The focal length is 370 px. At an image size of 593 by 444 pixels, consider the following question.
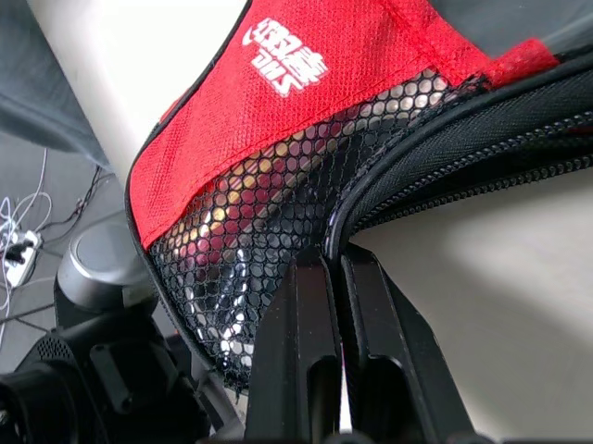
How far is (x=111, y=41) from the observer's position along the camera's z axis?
211 millimetres

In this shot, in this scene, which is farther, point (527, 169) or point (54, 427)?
point (54, 427)

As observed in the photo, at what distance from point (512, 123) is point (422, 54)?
1.22 inches

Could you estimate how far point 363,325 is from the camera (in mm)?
66

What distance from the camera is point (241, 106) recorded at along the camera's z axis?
111 mm

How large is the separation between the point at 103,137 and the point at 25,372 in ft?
0.53

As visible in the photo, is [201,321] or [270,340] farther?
[201,321]

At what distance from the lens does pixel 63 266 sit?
0.31 metres

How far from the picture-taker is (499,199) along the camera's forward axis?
0.318 feet

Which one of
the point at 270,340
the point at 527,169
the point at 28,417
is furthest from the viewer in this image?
the point at 28,417

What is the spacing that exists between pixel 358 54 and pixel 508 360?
3.65 inches

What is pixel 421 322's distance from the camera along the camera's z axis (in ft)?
0.22

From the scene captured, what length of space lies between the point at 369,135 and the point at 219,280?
0.06 meters

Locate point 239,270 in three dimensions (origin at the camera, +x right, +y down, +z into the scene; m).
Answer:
(-0.016, 0.015, 0.109)

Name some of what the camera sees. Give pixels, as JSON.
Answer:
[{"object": "mesh pocket", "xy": [278, 249]}]

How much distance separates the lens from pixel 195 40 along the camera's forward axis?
0.18 metres

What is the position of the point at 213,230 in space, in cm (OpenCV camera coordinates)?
(-2.4, 0.3, 11.3)

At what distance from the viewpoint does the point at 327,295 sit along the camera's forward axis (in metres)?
0.07
